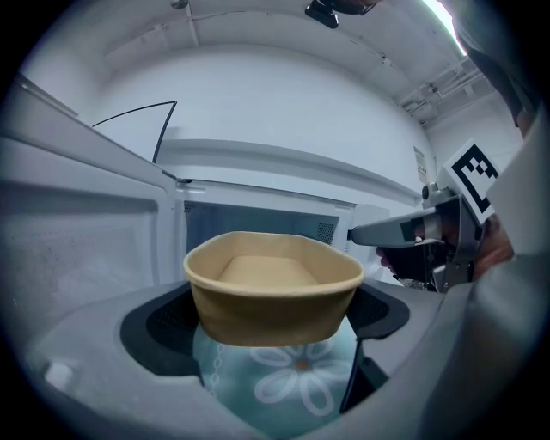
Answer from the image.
I want to know how far the spot at <343, 166> is from the camera. In centimeters, please.
Answer: 105.1
Quick one: depth of the spot at <370, 185> in centimeters?
Answer: 120.4
Along the viewing direction, how far away is the spot at <346, 238> in centimeters?
Answer: 25.5
distance camera the spot at <183, 175>
In centimeters, please.
Answer: 90.2
How far apart are the spot at <372, 113> and the spot at <343, 166> in real space, point to point in centimeters?
Answer: 97.1
Which is at less depth: the spot at <372, 113> or the spot at <356, 210>?
Answer: spot at <356, 210>
Distance of the spot at <183, 175> relative to the spot at <243, 138> in centimeters?
Answer: 56.9
